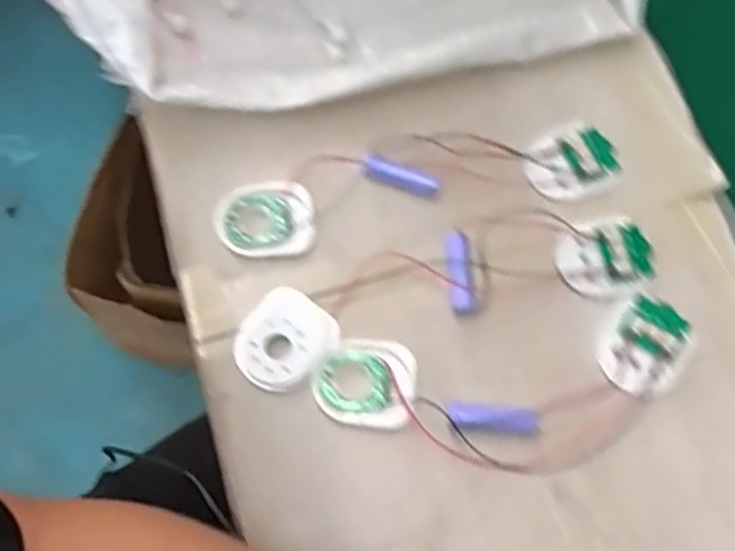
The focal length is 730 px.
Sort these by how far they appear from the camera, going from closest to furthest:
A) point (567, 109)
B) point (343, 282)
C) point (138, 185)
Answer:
1. point (343, 282)
2. point (567, 109)
3. point (138, 185)

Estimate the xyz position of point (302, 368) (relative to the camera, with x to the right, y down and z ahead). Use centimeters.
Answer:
(-3.7, 5.3, 42.0)

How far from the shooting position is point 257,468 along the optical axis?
40.1 cm

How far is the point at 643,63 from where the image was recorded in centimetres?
48.4

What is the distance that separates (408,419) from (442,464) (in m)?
0.031

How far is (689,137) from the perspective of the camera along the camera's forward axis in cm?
47.1

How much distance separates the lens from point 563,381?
41.9cm

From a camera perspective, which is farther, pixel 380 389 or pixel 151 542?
pixel 380 389

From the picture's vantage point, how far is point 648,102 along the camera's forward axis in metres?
0.480

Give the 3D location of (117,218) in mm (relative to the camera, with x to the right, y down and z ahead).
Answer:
(-359, -82, 1051)

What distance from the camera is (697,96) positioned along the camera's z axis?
2.626 ft

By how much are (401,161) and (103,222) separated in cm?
72.3

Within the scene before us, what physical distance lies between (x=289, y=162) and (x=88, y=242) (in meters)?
0.704

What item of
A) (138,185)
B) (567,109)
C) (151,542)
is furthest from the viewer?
(138,185)

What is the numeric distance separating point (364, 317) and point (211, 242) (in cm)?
10.5

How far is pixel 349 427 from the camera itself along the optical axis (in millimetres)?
409

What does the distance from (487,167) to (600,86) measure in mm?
102

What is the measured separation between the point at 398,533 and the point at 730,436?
0.197 meters

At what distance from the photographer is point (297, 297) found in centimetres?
43.4

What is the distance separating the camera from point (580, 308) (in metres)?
0.432

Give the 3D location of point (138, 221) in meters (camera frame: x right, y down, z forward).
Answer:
(-0.322, -0.076, 1.031)

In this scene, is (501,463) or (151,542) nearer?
(151,542)

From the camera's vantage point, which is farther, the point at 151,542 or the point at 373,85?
the point at 373,85
